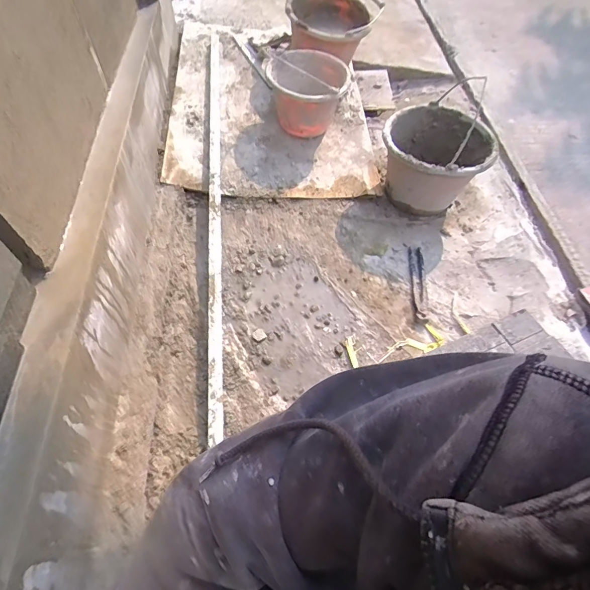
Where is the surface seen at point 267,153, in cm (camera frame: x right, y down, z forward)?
(-7.9, -40.3, 106.9)

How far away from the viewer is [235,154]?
3.480 ft

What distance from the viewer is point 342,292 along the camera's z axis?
87.3 centimetres

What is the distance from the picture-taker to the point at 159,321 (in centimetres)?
77.1

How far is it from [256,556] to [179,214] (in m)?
0.827

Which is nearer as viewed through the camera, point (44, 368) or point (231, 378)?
point (44, 368)

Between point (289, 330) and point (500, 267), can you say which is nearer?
point (289, 330)

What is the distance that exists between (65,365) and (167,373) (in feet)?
0.854

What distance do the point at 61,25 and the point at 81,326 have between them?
527 millimetres

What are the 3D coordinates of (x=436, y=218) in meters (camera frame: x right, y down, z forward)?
(0.377, -0.202, 0.997)

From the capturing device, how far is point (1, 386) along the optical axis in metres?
0.466

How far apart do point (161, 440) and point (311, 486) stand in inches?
21.81

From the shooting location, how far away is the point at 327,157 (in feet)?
3.563

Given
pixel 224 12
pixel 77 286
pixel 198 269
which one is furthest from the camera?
pixel 224 12

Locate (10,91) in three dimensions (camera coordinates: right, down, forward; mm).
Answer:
(-384, -275, 508)

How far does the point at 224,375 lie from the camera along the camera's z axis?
761mm

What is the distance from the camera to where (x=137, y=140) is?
2.732 feet

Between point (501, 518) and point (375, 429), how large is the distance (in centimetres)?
7.2

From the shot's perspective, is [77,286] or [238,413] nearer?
[77,286]

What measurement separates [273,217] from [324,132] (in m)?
0.347

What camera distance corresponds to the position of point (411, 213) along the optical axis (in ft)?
3.299

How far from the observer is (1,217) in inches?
18.85

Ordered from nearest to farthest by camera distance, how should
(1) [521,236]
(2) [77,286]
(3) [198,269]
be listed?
(2) [77,286] → (3) [198,269] → (1) [521,236]
